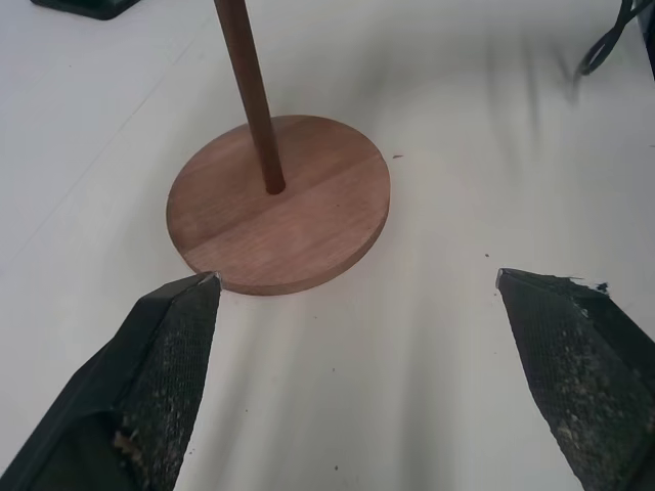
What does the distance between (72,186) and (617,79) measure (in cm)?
39.7

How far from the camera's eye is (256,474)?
167mm

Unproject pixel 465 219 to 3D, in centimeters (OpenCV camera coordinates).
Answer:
(7.9, -1.6, 23.2)

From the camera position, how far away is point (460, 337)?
19.1 centimetres

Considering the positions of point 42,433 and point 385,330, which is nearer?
point 42,433

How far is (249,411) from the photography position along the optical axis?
18.2 cm

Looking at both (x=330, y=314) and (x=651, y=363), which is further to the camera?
(x=330, y=314)

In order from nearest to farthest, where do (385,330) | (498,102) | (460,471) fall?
(460,471), (385,330), (498,102)

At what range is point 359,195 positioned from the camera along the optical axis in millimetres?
237

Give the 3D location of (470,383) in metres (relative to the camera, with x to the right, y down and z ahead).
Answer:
(0.063, 0.061, 0.179)

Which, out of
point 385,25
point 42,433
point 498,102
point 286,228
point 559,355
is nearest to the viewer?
point 42,433

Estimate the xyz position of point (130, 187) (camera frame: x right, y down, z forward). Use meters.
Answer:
(-0.136, -0.041, 0.277)

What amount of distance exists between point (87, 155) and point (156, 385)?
0.973 feet

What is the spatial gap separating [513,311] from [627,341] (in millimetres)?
32

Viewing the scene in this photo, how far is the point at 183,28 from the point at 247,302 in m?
0.325

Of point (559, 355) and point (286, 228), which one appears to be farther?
point (286, 228)

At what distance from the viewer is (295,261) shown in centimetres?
21.5

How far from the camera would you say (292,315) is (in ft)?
0.682

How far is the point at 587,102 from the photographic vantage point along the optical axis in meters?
0.276

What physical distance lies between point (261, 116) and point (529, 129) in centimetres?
18.1

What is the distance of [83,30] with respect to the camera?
423mm

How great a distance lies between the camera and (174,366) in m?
0.073

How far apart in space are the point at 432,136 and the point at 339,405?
0.186 m
